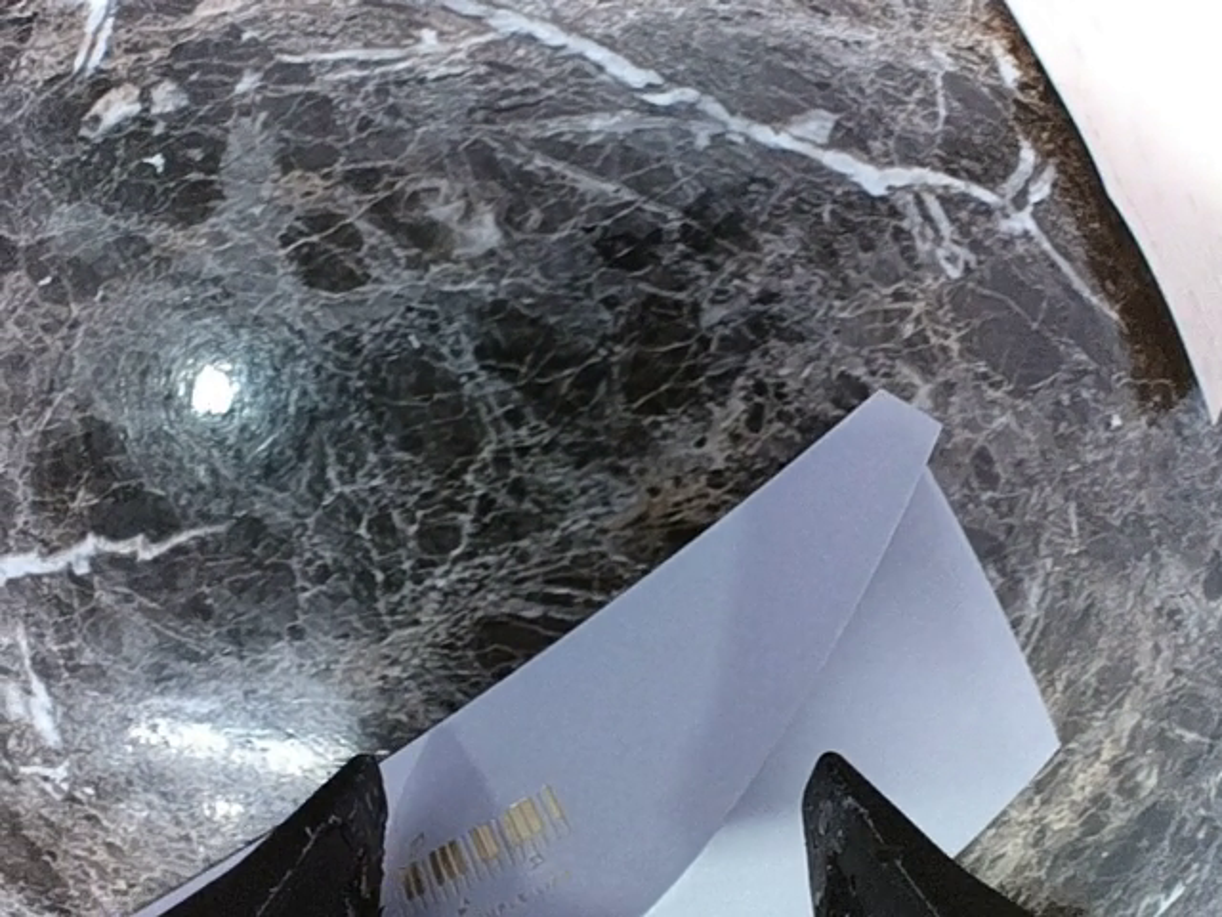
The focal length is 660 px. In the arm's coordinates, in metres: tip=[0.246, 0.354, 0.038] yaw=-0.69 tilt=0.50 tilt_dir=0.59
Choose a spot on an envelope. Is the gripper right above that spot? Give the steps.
Envelope: pixel (625, 778)
Going straight down, the gripper lands at: (595, 792)
Offset right in the image: about 0.005 m
Offset up in the image: about 0.004 m
Image right, in the arm's axes = (cos(yaw), sin(yaw)) = (cos(-0.69), sin(-0.69)) = (0.771, -0.637)
Image up, in the arm's axes = (-sin(yaw), cos(yaw)) = (0.637, 0.771)
Move = offset right * image right + offset up * image up = 0.005 * (0.771, -0.637) + 0.004 * (0.637, 0.771) = (0.006, 0.000) m
Goal = tip + move = (0.246, 0.354) + (0.006, 0.000) = (0.252, 0.354) m
Length of the move = sqrt(0.006^2 + 0.000^2) = 0.006 m
Lined up (within 0.02 m)? 0.006 < 0.02, so yes
